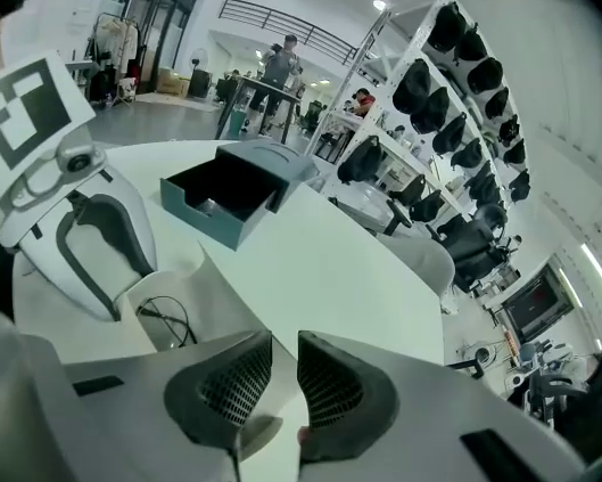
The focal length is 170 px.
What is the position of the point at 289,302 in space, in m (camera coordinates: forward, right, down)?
(0.206, -0.013, 0.076)

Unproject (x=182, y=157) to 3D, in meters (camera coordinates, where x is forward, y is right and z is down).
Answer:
(0.325, -0.267, -0.195)

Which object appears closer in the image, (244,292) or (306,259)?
(244,292)

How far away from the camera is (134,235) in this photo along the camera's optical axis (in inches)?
4.50

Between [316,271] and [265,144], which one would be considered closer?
[316,271]

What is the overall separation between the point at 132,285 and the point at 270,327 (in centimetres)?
15.3

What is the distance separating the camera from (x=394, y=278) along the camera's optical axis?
360mm

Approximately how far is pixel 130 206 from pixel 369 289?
1.142 feet

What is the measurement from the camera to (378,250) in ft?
1.36

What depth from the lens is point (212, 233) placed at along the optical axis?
8.37 inches

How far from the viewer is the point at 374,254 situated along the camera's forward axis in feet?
1.28

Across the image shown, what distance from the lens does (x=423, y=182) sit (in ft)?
2.95

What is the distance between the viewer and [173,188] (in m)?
0.18

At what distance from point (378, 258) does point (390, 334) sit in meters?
0.18

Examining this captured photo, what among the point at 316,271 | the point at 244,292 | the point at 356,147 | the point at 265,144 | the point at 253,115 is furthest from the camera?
the point at 253,115

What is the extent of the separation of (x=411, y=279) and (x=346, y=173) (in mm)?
589

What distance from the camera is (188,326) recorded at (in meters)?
0.14

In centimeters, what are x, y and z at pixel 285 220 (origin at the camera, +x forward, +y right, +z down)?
(32.1, -2.9, -3.9)

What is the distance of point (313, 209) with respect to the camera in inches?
15.98

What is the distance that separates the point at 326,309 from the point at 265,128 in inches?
127.33

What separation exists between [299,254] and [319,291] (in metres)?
0.07

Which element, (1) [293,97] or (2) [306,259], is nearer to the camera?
(2) [306,259]

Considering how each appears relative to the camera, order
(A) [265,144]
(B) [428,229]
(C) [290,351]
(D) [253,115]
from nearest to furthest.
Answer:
1. (C) [290,351]
2. (A) [265,144]
3. (B) [428,229]
4. (D) [253,115]
